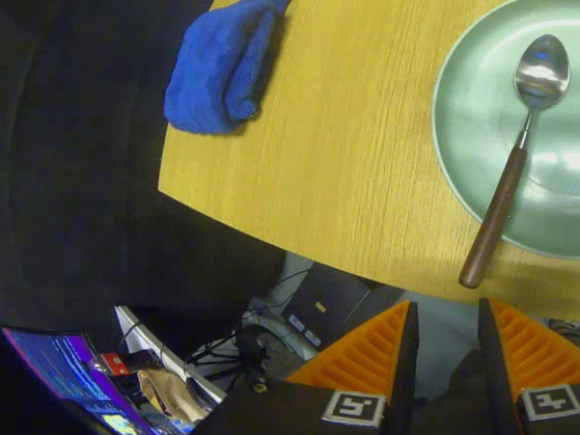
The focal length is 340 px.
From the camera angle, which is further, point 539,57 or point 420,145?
point 420,145

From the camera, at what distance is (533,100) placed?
168 millimetres

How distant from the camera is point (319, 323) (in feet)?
2.900

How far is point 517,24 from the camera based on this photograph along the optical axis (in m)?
0.165

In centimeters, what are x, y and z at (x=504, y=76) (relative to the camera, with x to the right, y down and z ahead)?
(14.4, -11.5, 18.4)

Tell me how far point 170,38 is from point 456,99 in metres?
0.897

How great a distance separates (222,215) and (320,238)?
15.5 cm

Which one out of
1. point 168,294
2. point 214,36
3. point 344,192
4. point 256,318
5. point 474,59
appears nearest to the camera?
point 474,59

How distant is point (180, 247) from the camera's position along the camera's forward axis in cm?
97.5

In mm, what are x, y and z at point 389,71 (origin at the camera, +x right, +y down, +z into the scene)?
(77, -143, 256)

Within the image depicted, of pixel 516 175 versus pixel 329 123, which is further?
pixel 329 123

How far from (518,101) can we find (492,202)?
3.55 inches

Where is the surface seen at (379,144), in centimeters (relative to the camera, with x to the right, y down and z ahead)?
(7.1, -6.8, 26.3)

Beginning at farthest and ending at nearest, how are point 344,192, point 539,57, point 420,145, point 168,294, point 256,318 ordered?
1. point 256,318
2. point 168,294
3. point 344,192
4. point 420,145
5. point 539,57

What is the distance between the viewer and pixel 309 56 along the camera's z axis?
32.1 centimetres

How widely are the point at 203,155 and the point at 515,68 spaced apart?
386 mm

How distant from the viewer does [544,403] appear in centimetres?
5.5

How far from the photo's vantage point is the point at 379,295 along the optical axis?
32.83 inches

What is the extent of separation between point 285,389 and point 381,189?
0.687ft

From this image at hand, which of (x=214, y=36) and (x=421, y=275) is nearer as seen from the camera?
(x=421, y=275)

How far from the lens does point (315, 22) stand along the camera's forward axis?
0.319 m

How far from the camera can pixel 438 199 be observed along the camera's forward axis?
23.1 cm

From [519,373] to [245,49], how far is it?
1.209 ft
